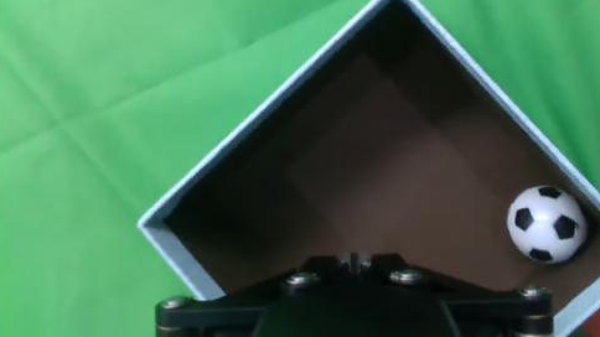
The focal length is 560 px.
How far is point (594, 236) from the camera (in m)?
0.258
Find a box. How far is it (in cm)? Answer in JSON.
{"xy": [381, 161], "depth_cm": 29.0}
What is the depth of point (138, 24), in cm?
31.0
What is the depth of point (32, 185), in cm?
31.7
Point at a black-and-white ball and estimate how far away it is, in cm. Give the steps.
Location: (547, 223)
Opposite edges: (520, 250), (572, 198)
Apparent size = sqrt((572 - 520)**2 + (250 - 198)**2) = 74 px
Physical size ~ 3.3 cm
Depth = focal length * physical size / apparent size = 560 * 3.3 / 74 = 25.0 cm
